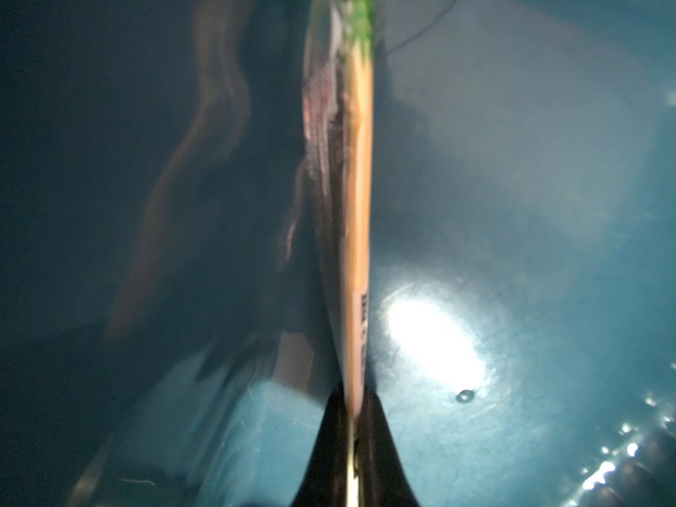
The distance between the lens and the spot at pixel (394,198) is 7 cm.
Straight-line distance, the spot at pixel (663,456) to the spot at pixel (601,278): 7 cm.
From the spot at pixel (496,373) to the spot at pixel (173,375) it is 10 cm.
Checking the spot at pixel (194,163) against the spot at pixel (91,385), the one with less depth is the spot at pixel (194,163).
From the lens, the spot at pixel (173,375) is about 9 cm away.
